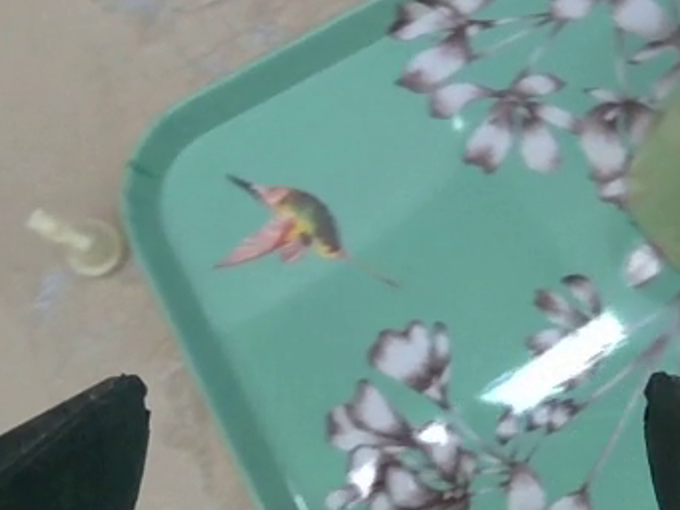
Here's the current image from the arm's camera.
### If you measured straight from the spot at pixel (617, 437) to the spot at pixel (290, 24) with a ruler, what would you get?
Approx. 22.1 cm.

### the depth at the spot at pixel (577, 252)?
Approx. 34.2 cm.

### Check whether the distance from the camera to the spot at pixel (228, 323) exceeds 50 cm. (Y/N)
N.

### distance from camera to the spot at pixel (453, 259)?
Approx. 34.9 cm.

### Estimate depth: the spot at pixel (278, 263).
Approx. 35.9 cm.

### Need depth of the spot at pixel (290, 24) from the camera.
Approx. 38.4 cm.

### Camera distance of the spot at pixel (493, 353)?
Approx. 33.9 cm.

